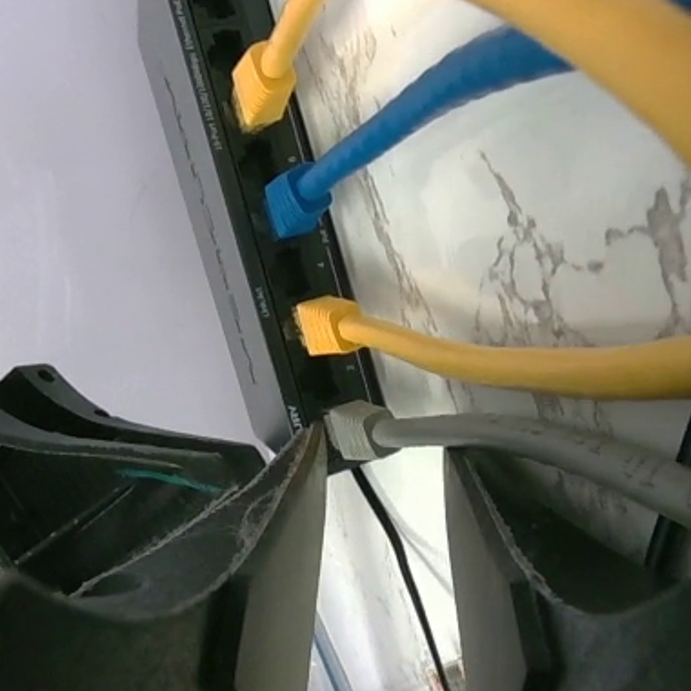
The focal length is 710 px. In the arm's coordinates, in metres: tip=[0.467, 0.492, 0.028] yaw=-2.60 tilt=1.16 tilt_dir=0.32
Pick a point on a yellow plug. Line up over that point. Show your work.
Yellow plug: pixel (260, 93)
Going straight down, the gripper lands at: (400, 439)
Offset right in the image ≈ -0.063 m
Offset up in the image ≈ 0.054 m
Image right, in the arm's axes = (cos(yaw), sin(yaw)) = (cos(-2.60), sin(-2.60)) = (-0.857, -0.516)
Image up, in the arm's axes = (-sin(yaw), cos(yaw)) = (0.516, -0.857)
Move = offset right · image right + offset up · image up = -0.063 · (-0.857, -0.516) + 0.054 · (0.516, -0.857) = (0.082, -0.014) m
Target = tip + move = (0.467, 0.492) + (0.082, -0.014) = (0.549, 0.478) m
Distance to move = √(0.082² + (-0.014)²) = 0.083 m
Lined up already (within 0.02 m)? 0.083 ≥ 0.02, so no
